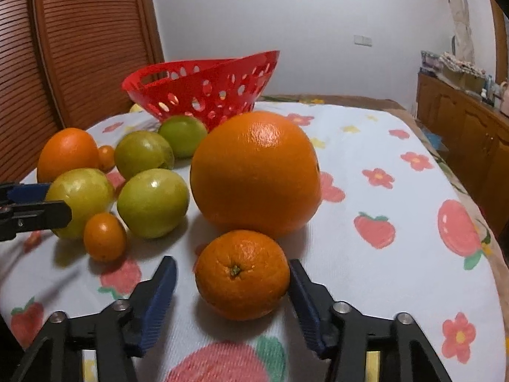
Operator: To shift a digital zoom from framing the large orange near column 255, row 175 to framing the tiny orange near column 105, row 237, which horizontal direction must the view pan in the image, right or left?
A) left
B) right
Robot: A) left
Operator: If the gripper were directly over the large orange near column 255, row 175 but should be over the tiny orange near column 105, row 237, which way should it shift to correct the error, left or right?
A) right
B) left
Robot: B) left
Operator: A horizontal line sweeps down the photo from the top edge. Which of the tiny orange near column 105, row 237 or the large orange near column 255, row 175 does it touch first?
A) the tiny orange
B) the large orange
Robot: B) the large orange
